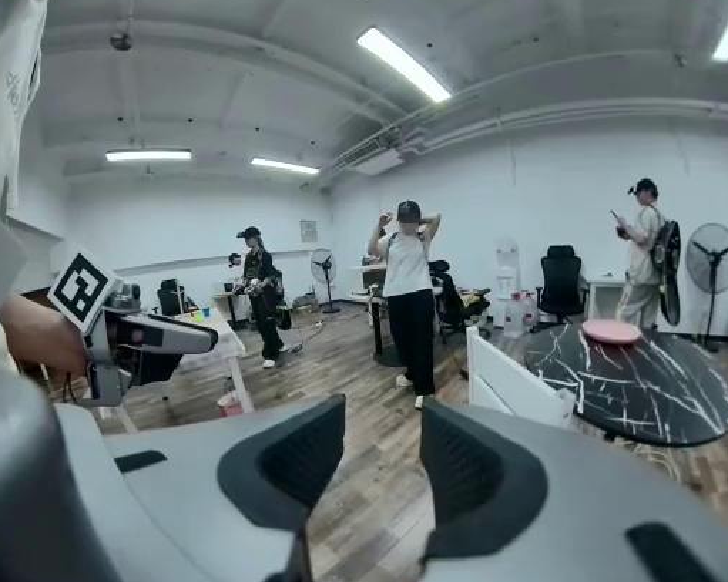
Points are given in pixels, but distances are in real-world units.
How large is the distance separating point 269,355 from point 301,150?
3743 mm

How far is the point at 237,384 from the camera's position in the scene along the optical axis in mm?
1145

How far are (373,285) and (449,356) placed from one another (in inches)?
43.01

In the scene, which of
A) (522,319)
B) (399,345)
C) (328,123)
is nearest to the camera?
(399,345)

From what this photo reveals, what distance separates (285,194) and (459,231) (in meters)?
3.898

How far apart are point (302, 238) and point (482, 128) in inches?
165.56

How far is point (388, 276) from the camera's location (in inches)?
65.35

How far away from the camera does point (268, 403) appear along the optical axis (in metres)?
1.603

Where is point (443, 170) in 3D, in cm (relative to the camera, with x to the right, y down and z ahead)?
(127.2, -198.7, 310.0)

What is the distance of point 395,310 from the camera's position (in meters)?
1.602

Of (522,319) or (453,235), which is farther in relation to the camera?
(453,235)

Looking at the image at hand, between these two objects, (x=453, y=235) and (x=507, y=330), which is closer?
(x=507, y=330)

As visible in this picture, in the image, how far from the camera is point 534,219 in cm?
223.3

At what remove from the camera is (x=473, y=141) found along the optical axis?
2.656 m

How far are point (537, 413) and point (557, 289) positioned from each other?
8.863 ft

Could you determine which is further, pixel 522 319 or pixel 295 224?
pixel 295 224

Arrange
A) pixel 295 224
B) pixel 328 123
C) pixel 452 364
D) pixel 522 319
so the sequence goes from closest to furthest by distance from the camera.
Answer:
pixel 452 364 < pixel 522 319 < pixel 328 123 < pixel 295 224

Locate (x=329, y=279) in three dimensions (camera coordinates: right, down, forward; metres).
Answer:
(-0.740, -0.247, 4.628)

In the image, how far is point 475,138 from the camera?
2629 millimetres

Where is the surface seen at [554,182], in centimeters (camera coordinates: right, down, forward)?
(238.1, -139.6, 196.1)

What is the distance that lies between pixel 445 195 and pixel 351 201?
94.73 inches

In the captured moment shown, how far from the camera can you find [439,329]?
279.4 centimetres

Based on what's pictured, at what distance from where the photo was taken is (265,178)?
4268mm
